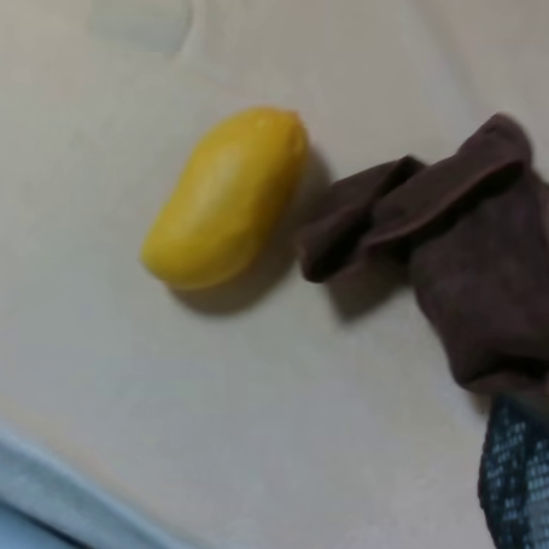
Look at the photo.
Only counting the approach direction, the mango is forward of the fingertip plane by 0.276 metres.
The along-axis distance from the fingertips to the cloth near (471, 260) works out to 0.228 metres.
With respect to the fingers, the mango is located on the right.
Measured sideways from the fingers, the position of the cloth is 0.147 metres to the right.
